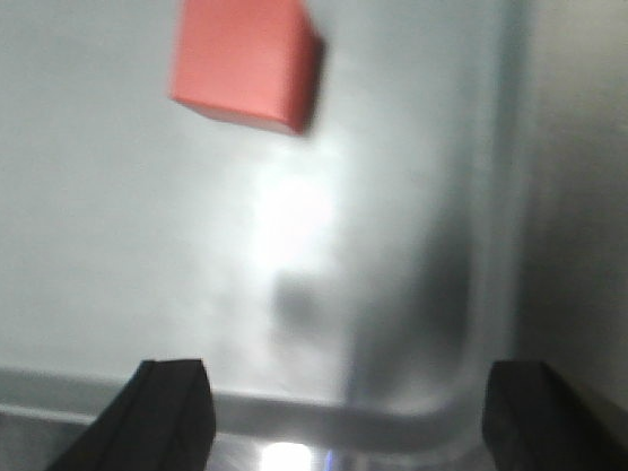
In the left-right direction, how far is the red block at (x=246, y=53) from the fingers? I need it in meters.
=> 0.027 m to the left.
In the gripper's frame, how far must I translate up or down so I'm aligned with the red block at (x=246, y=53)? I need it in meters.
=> 0.066 m up.
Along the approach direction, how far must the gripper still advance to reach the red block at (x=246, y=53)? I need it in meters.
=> 0.078 m.
